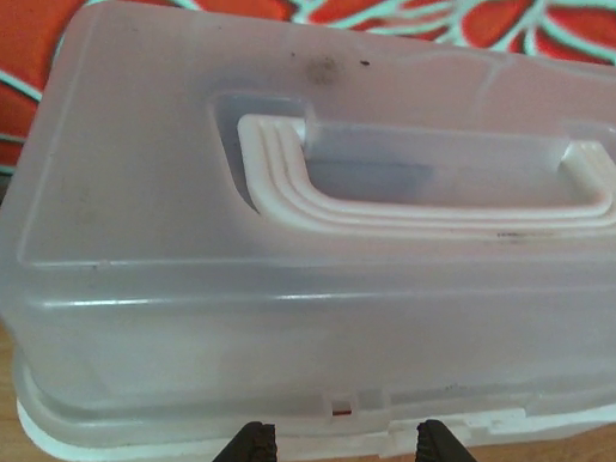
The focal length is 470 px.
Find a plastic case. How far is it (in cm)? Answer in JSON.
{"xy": [340, 237], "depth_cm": 11.8}
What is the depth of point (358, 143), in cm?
14.8
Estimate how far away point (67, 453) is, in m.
0.14
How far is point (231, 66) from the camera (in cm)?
15.2
